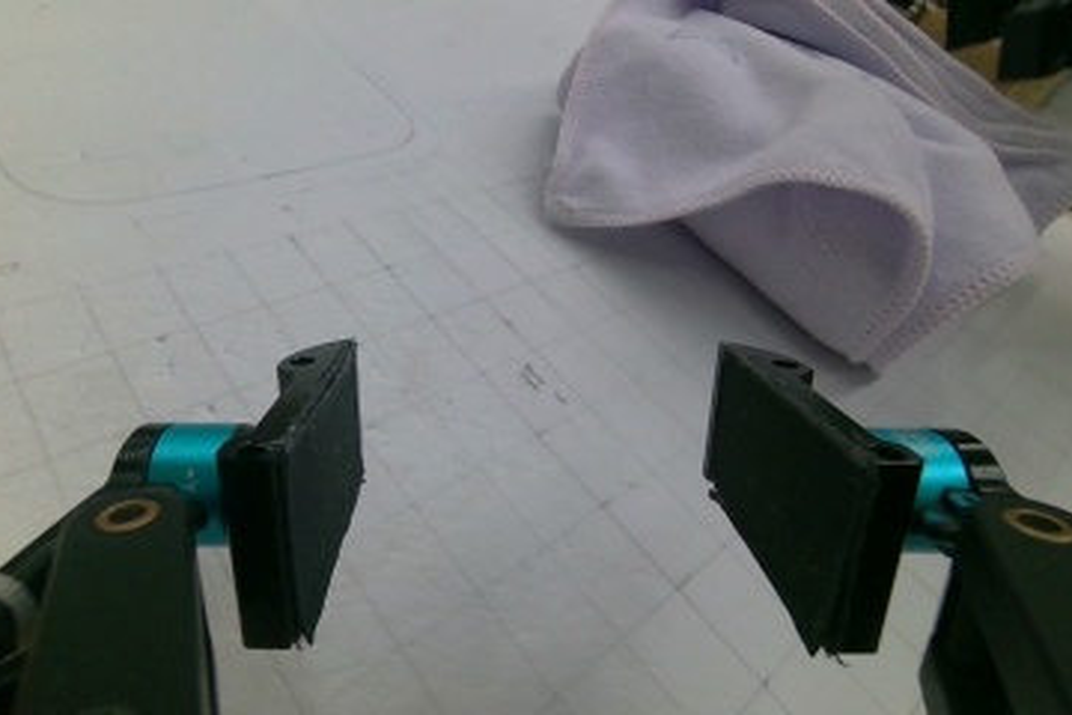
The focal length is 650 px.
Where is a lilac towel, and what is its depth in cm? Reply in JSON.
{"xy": [772, 123], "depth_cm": 21.4}
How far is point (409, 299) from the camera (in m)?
0.188
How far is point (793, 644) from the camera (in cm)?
13.9
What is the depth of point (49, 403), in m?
0.138
